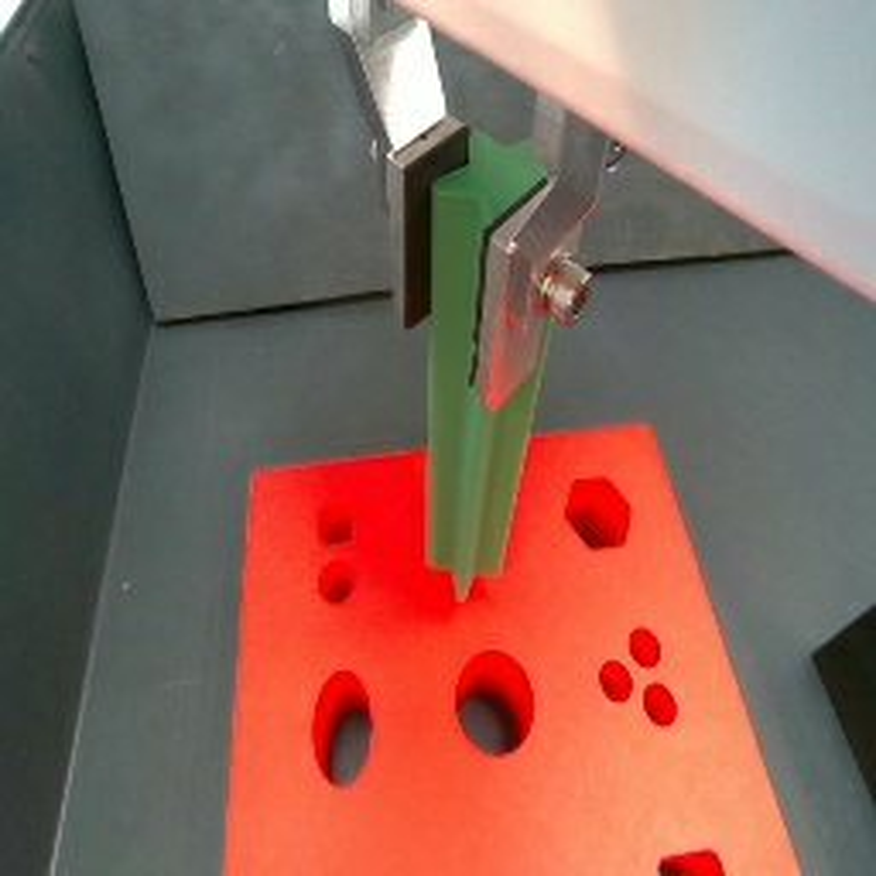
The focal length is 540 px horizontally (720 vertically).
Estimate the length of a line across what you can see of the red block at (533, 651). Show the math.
Actual size ~ 22.8 cm
Edge pixels: (241, 651), (723, 651)
Size in pixels = 723 - 241 = 482 px
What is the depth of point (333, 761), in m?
0.28
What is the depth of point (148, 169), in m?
0.39
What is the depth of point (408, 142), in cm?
12.1
